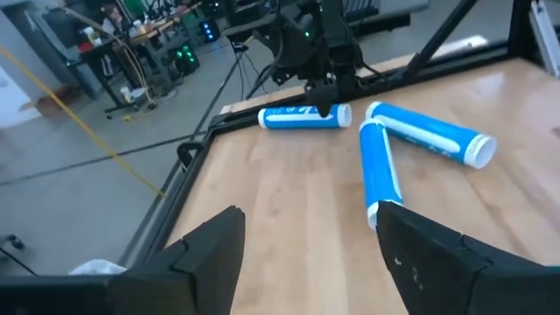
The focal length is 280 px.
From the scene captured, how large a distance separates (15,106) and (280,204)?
6.961m

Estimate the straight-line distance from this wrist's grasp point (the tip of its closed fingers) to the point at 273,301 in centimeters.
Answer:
29.3

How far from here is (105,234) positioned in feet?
6.891

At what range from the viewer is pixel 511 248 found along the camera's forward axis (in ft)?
1.028

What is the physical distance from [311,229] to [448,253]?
1.208ft

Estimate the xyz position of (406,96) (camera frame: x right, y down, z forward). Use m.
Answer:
(0.275, -0.141, 0.624)

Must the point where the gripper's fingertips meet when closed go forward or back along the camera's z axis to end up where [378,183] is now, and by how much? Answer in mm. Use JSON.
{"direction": "forward", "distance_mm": 278}

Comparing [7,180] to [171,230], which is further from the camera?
[7,180]

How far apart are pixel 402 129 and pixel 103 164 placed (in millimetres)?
3477

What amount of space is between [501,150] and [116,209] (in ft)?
8.537

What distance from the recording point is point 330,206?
0.447 meters

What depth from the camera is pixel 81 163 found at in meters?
3.393

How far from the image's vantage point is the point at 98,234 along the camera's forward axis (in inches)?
83.76

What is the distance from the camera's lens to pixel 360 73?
75.5 cm

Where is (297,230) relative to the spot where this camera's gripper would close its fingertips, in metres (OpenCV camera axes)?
(0.014, 0.088, 0.320)

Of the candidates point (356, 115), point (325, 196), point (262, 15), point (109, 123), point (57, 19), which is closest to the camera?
point (325, 196)

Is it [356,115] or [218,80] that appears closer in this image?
[356,115]

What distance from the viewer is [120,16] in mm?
4180

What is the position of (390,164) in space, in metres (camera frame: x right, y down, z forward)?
(0.161, 0.006, 0.419)

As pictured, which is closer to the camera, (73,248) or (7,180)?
(73,248)

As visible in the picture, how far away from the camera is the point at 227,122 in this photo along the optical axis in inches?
30.37

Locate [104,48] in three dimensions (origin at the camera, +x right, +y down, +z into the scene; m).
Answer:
(-2.505, -1.575, 3.950)

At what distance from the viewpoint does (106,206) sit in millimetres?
2427

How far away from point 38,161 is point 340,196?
193.48 inches

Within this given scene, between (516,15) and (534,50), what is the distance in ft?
0.278

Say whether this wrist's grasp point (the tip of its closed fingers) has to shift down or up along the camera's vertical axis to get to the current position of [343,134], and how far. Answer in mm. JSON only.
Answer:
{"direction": "up", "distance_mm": 73}

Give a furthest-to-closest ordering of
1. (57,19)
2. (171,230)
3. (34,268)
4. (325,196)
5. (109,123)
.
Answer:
(109,123)
(57,19)
(34,268)
(171,230)
(325,196)
